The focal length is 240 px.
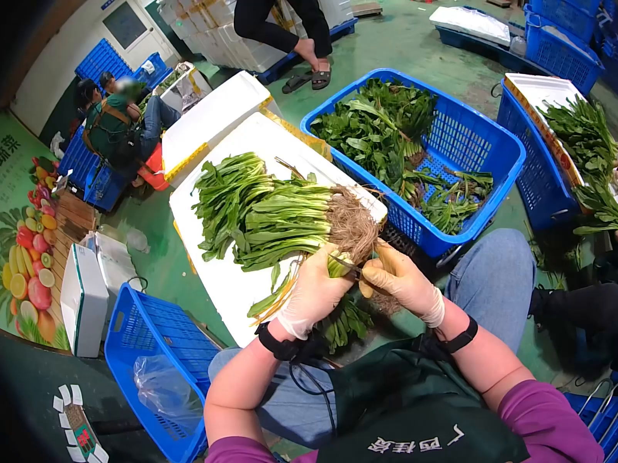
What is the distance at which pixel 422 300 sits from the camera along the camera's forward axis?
0.890ft

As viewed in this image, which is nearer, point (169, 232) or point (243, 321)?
point (243, 321)

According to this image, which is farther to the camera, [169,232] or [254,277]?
[169,232]

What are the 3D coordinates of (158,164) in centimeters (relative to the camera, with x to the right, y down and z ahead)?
(-96.4, -41.0, 123.2)

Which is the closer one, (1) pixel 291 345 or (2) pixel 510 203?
(1) pixel 291 345

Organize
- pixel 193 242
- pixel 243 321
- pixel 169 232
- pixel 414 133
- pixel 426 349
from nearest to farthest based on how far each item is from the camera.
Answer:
pixel 426 349 < pixel 243 321 < pixel 193 242 < pixel 414 133 < pixel 169 232

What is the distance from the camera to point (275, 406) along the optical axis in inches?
13.61

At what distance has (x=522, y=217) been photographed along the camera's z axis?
25.47 inches

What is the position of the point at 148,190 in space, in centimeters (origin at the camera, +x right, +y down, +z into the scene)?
(-126.0, -30.8, 151.4)

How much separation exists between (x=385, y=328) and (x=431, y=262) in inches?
10.42

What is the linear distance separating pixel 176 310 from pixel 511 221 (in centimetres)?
137.5

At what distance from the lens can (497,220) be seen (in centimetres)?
67.9

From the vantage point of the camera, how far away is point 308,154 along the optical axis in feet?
2.00

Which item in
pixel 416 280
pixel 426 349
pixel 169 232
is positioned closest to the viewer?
pixel 416 280

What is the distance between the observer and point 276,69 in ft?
4.58

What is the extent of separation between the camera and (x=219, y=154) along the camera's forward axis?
0.76 meters

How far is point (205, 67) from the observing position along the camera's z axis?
2.42 meters

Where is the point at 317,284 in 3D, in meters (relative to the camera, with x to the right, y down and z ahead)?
(0.010, 0.071, 0.311)

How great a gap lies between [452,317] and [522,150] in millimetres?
550

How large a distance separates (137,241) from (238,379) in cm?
130.8

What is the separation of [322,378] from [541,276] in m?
0.84

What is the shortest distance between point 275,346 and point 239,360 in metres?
0.06

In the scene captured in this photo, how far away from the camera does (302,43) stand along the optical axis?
108.8cm
